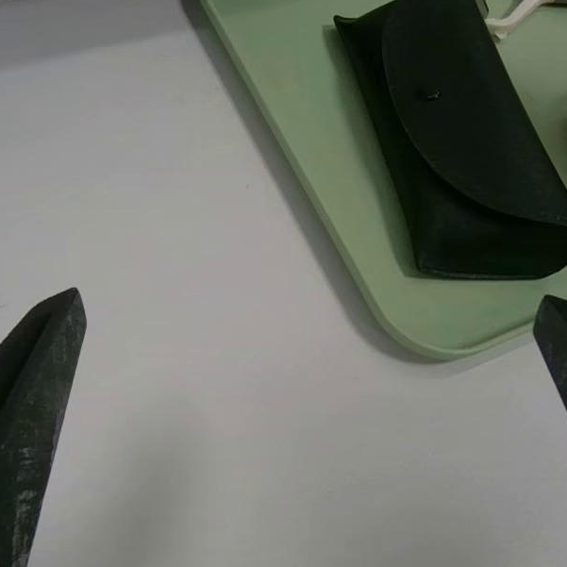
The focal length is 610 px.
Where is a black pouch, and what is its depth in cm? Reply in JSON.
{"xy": [485, 200], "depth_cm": 25.9}
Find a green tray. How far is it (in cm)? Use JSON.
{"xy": [447, 315], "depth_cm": 27.2}
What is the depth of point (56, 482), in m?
0.221
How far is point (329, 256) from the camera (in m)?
0.280
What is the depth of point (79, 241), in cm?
26.3
